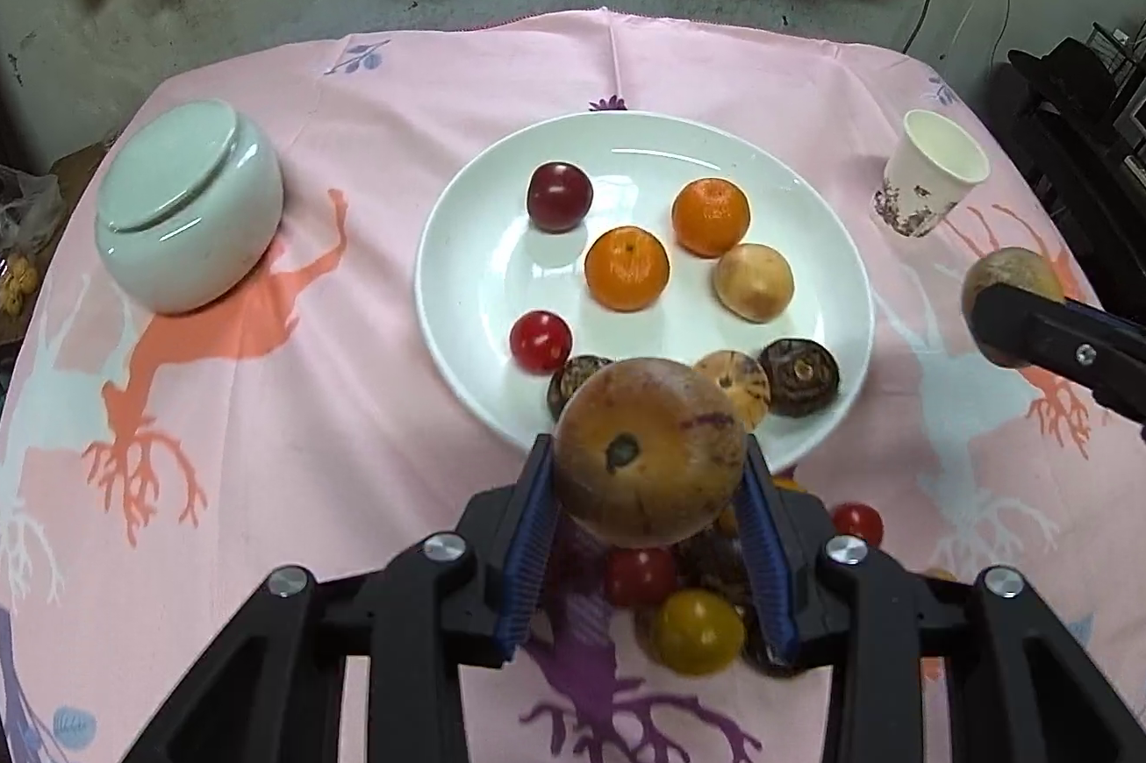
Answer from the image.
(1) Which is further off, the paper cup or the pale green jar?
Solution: the paper cup
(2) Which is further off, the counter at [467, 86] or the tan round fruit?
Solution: the counter
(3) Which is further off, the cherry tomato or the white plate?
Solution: the white plate
